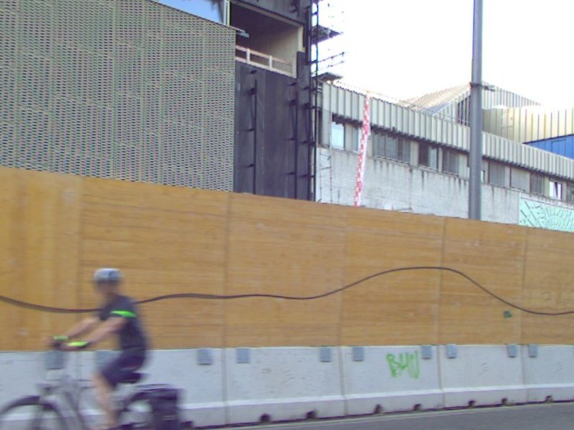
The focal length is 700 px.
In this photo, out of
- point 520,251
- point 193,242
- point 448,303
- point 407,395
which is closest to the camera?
point 193,242

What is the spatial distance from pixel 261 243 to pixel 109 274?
2.22 m

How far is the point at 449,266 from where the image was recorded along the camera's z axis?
467 inches

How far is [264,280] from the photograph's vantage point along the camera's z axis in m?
9.76

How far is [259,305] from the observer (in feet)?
31.8

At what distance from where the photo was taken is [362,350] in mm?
10638

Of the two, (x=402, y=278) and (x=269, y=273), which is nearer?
(x=269, y=273)

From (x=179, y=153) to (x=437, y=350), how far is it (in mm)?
18396

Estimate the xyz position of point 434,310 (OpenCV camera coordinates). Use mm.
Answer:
(2394, 1507, 11593)

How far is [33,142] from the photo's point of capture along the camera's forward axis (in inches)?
942

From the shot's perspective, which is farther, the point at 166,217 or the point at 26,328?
the point at 166,217

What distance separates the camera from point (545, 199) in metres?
49.3

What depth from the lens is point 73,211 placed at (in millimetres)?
8231

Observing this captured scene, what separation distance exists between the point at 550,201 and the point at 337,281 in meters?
42.7

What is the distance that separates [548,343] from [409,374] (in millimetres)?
3541

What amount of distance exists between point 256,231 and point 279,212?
1.48 feet

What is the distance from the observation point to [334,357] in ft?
33.9

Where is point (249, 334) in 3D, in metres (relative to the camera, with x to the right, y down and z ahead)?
(-0.52, 1.58, 9.57)

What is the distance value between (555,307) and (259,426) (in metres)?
6.80

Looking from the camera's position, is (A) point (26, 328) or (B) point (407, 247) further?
(B) point (407, 247)

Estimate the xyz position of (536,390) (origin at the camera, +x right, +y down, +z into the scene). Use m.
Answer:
(4.44, 3.02, 12.66)

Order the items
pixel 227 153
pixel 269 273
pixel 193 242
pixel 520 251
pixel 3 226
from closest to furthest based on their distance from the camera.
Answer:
pixel 3 226 → pixel 193 242 → pixel 269 273 → pixel 520 251 → pixel 227 153

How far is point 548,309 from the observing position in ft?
43.5
